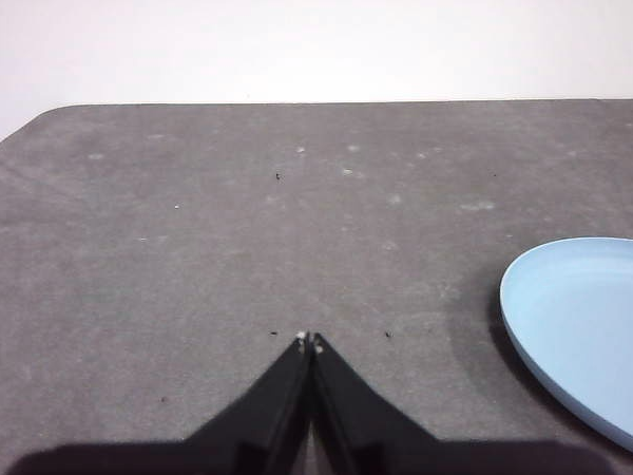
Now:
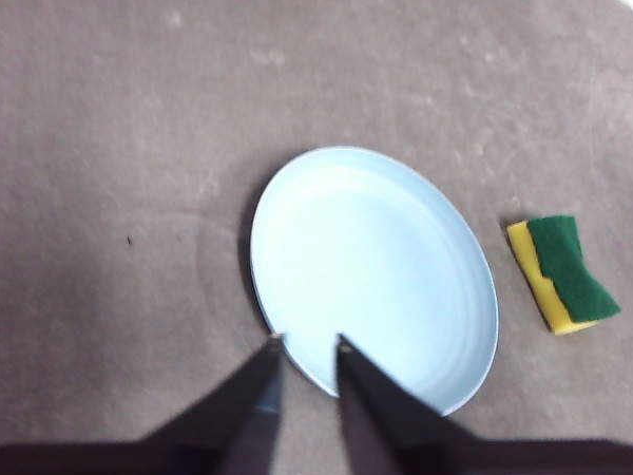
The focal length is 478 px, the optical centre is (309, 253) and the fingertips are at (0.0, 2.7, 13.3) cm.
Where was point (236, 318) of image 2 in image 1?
[510, 396]
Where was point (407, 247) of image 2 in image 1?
out of view
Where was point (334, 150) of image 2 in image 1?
[568, 241]
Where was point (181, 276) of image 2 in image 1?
[440, 359]
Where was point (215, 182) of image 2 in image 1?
[454, 289]
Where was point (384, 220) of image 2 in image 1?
out of view
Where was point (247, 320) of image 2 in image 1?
[523, 398]
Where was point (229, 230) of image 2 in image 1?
[478, 323]
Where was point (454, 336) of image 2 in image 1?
out of view
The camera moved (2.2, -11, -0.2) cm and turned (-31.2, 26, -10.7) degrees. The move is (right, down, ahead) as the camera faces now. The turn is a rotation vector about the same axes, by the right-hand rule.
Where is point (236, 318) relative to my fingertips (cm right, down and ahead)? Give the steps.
In image 1: (510, 396)
Lens distortion: small
Without the rotation = (510, 396) rotated by (31.2, -26, 10.7) degrees = (274, 137)
Shift in y = 137 - 318 = -181 px
Pixels from centre = 137 - 253 = -116 px
Depth = (focal length * move down - pixels from centre * move ahead) / shift = (478 * (-11) - (-116) * (-0.2)) / (-181) = (-5258 - 23.2) / (-181) = -5281.2 / (-181) = 29.2 cm
Right of the camera = (x - centre x) * depth / focal length = (236 - 309) * 29.2 / 478 = -4.5 cm
Down from the camera = (y - centre y) * depth / focal length = (318 - 253) * 29.2 / 478 = 4.0 cm
Offset = (right, down, depth) - fingertips = (-4.5, 4.0, 29.2) - (0.0, 2.7, 13.3) = (-4.5, 1.3, 15.9) cm
Would closing now pinch that exact spot? no
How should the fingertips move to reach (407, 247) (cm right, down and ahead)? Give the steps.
In image 1: out of view, so can't triangulate
Estimated depth: about 37.6 cm
Right of the camera = (x - centre x) * depth / focal length = (407 - 309) * 37.6 / 478 = 7.7 cm
Down from the camera = (y - centre y) * depth / focal length = (247 - 253) * 37.6 / 478 = -0.5 cm
Offset = (right, down, depth) - fingertips = (7.7, -0.5, 37.6) - (0.0, 2.7, 13.3) = (7.7, -3.2, 24.3) cm
Would closing now pinch that exact spot? no
